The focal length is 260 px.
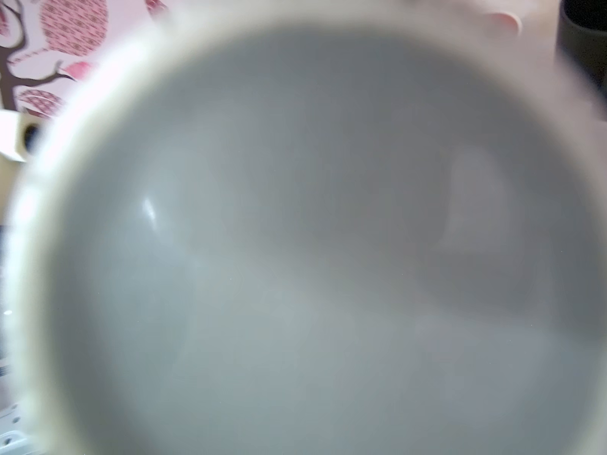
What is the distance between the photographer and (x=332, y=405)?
0.089 metres

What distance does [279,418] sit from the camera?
0.065 metres

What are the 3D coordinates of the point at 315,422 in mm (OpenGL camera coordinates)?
(3, -44, -63)

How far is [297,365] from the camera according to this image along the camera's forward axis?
0.084 metres

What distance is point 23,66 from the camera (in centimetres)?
42.7

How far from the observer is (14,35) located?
1.348ft

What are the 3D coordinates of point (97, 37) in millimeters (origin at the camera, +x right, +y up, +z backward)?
(-416, 359, -484)

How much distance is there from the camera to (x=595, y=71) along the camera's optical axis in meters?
0.212

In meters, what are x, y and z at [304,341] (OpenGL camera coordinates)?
(0.000, -0.038, -0.093)

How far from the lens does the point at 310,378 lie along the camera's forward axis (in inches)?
3.05

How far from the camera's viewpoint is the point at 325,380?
0.090m

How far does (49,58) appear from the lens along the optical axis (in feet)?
1.462
